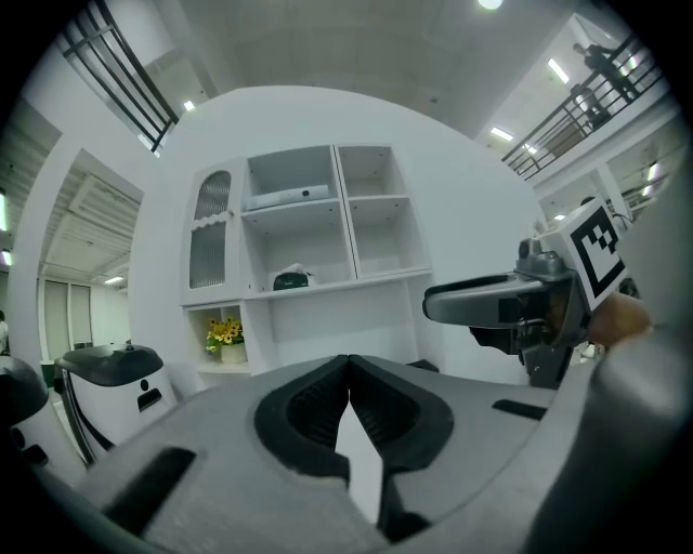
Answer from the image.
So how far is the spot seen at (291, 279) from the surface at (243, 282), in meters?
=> 0.177
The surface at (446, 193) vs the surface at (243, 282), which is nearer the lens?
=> surface at (243, 282)
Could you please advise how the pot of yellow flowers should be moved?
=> Hold it gently by the pot and keep it upright so the flowers are not crushed.
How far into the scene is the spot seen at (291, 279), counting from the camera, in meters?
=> 0.573
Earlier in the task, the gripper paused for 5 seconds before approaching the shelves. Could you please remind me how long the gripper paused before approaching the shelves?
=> 5 seconds.
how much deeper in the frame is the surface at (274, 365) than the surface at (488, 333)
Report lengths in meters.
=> 0.512
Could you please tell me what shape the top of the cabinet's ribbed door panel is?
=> Rounded, like an arch.
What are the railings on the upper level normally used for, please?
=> They help keep people from falling over the edge.
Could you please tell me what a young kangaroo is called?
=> A young kangaroo is called a joey.
